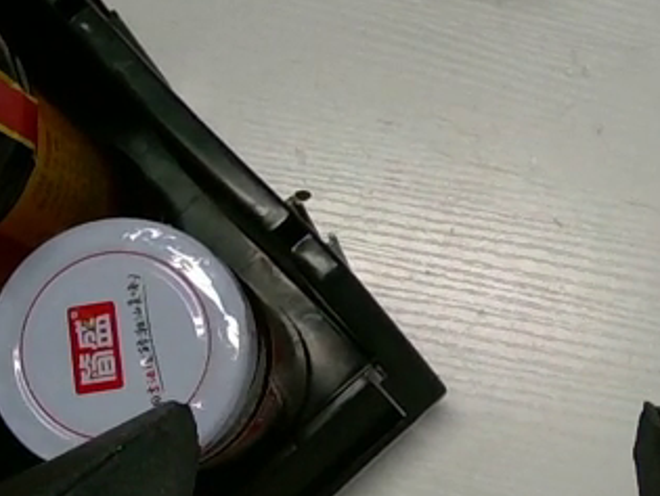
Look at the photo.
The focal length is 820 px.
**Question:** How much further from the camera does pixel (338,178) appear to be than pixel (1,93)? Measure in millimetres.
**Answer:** Looks like 114mm.

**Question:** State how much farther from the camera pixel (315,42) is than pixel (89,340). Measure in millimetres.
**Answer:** Depth difference is 118mm.

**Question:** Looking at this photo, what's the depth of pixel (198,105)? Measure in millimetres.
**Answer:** The camera is 315mm from pixel (198,105).

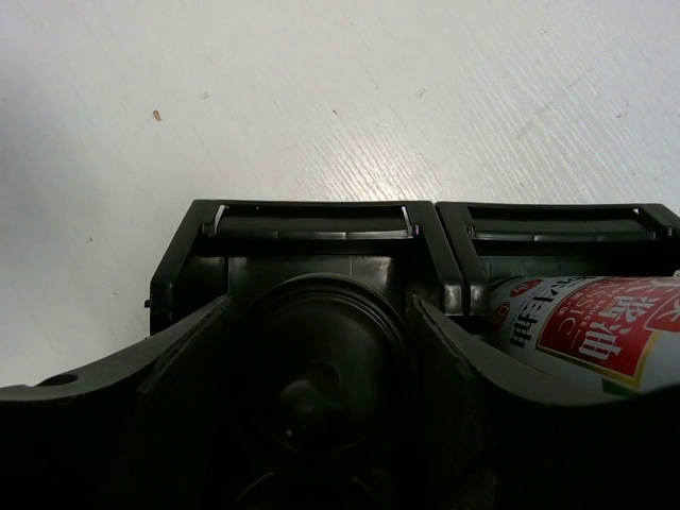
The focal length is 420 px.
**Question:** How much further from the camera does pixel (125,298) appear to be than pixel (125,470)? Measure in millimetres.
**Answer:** Looks like 159mm.

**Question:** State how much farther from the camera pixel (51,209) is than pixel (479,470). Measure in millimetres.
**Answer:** Depth difference is 155mm.

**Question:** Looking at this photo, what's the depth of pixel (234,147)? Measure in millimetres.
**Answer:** The camera is 237mm from pixel (234,147).

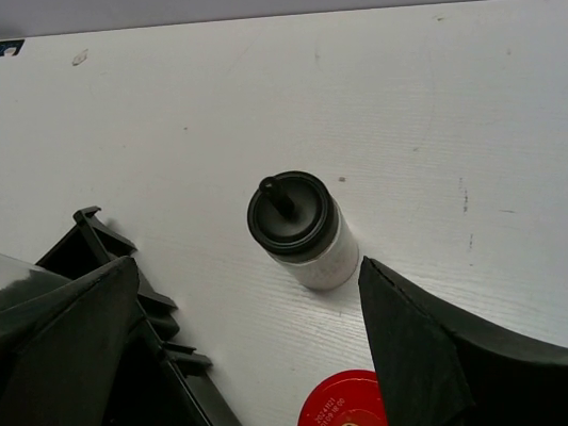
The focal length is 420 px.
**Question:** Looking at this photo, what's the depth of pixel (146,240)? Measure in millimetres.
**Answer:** The camera is 453mm from pixel (146,240).

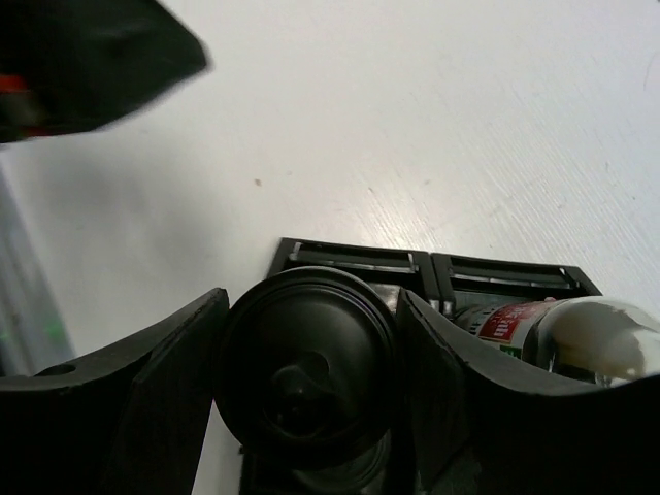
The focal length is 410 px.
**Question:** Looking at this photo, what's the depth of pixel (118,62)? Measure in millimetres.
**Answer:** The camera is 135mm from pixel (118,62).

